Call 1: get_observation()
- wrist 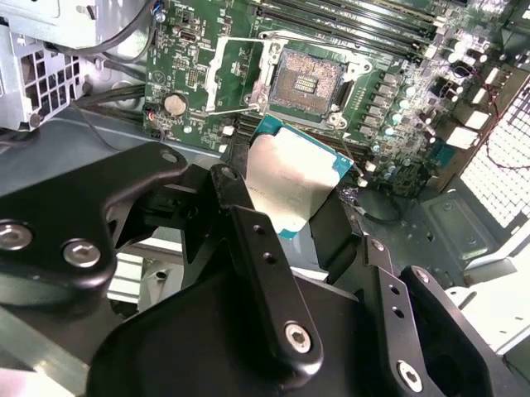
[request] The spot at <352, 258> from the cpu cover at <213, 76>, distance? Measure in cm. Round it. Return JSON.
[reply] {"value_cm": 23}
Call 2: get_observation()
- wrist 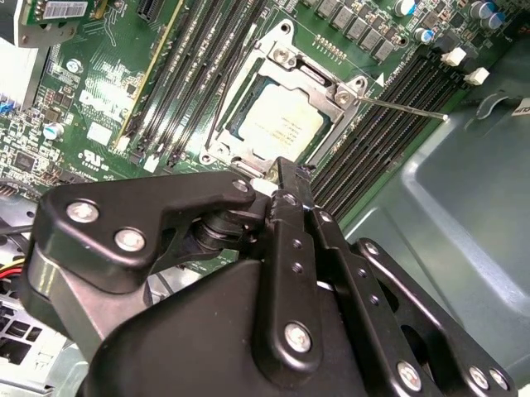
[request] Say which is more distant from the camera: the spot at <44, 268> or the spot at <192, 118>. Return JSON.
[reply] {"value": "spot at <192, 118>"}
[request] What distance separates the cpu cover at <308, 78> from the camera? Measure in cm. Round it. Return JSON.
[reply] {"value_cm": 19}
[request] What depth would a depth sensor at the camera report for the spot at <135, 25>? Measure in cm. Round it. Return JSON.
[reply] {"value_cm": 18}
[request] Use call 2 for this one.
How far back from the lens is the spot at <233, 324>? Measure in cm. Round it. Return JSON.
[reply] {"value_cm": 7}
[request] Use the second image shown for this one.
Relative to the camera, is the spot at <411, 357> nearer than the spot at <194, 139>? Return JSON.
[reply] {"value": true}
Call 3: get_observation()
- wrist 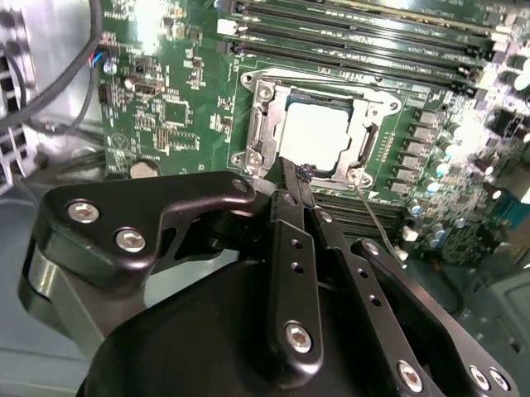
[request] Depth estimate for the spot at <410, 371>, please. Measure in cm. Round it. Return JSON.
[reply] {"value_cm": 7}
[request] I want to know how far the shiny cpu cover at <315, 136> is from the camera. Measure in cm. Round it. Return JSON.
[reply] {"value_cm": 21}
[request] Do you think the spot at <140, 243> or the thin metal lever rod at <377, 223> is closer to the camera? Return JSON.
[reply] {"value": "spot at <140, 243>"}
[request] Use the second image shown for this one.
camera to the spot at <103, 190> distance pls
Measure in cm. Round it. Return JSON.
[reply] {"value_cm": 8}
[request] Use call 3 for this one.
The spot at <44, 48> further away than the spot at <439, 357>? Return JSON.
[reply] {"value": true}
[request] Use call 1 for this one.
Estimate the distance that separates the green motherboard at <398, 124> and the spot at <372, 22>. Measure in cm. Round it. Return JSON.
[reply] {"value_cm": 10}
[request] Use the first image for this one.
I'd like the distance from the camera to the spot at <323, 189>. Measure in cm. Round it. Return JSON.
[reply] {"value_cm": 15}
